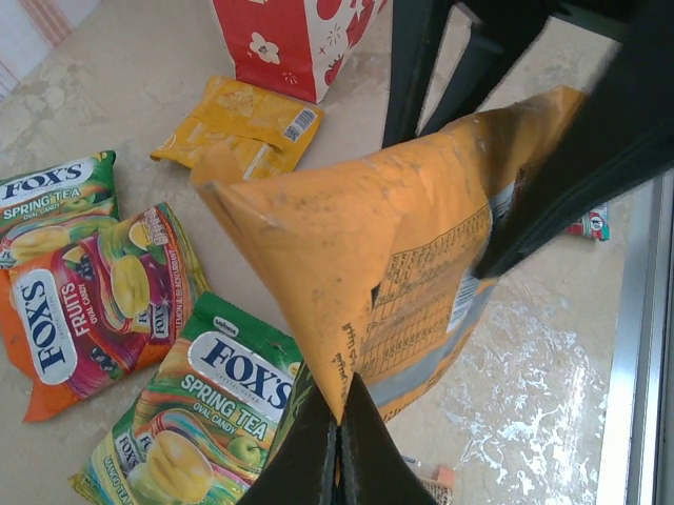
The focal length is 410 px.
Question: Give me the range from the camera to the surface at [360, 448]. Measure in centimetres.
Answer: about 6.3 cm

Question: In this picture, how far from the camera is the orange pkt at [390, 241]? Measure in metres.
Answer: about 0.081 m

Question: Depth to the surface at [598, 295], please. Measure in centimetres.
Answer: about 34.2 cm

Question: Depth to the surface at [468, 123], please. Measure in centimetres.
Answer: about 9.9 cm

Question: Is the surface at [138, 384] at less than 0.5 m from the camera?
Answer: yes

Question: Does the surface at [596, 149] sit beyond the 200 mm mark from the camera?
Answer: no

